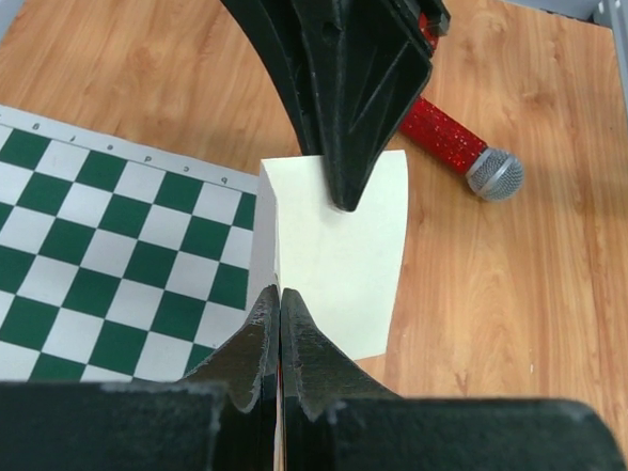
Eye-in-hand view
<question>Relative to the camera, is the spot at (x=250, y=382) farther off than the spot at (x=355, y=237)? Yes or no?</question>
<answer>no</answer>
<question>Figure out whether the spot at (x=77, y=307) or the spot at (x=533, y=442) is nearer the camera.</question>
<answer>the spot at (x=533, y=442)</answer>
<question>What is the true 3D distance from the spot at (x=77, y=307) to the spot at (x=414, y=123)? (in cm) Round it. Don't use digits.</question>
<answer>thirty-six centimetres</answer>
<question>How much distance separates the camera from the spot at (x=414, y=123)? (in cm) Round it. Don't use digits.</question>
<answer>forty-seven centimetres</answer>
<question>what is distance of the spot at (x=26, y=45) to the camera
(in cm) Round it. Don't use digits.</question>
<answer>forty-six centimetres</answer>
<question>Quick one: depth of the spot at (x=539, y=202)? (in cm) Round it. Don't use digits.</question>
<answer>fifty centimetres</answer>
